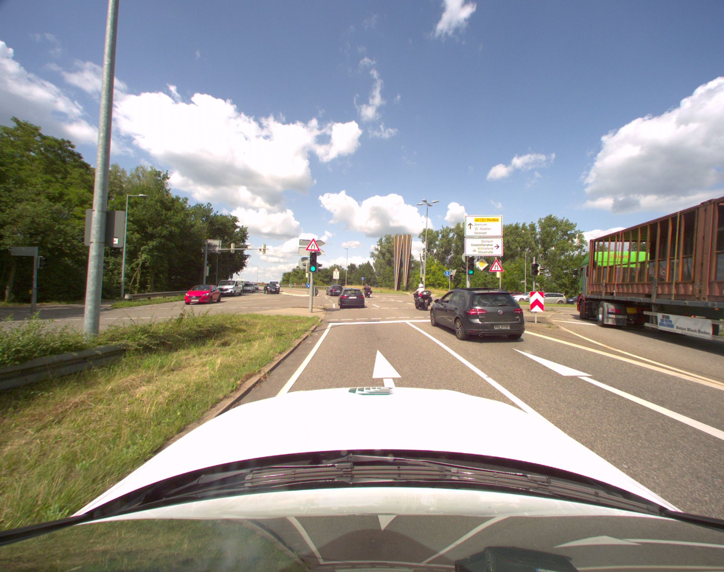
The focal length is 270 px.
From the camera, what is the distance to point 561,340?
24.7 ft

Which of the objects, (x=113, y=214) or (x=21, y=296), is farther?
(x=21, y=296)

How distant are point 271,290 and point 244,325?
31.1 metres

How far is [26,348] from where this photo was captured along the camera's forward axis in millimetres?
3158

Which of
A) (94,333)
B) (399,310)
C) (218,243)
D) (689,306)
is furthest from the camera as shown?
(218,243)

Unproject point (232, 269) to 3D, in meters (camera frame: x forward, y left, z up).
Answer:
(52.77, 26.25, 2.95)

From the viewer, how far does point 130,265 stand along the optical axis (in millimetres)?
25383

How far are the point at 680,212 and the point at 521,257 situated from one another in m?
76.9

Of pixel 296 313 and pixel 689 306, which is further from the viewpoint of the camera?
pixel 296 313

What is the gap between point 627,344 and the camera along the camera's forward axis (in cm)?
723

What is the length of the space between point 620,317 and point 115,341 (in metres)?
15.2

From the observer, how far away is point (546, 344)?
705 cm

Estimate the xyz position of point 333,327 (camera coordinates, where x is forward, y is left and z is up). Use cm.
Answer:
(1038, 129, -164)

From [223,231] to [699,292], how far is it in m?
42.6

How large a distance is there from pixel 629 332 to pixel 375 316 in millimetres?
9908

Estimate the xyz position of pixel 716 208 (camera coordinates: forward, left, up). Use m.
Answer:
(6.72, -8.67, 1.86)

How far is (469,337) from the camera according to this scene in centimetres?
719

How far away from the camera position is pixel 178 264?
3009 cm

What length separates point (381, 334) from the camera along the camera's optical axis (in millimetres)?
8627

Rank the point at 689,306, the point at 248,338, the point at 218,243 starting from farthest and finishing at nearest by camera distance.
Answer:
the point at 218,243, the point at 689,306, the point at 248,338

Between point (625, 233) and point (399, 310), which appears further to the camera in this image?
point (399, 310)

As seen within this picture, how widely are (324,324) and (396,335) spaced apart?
3.90 metres

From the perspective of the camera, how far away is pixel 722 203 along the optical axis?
22.4 feet
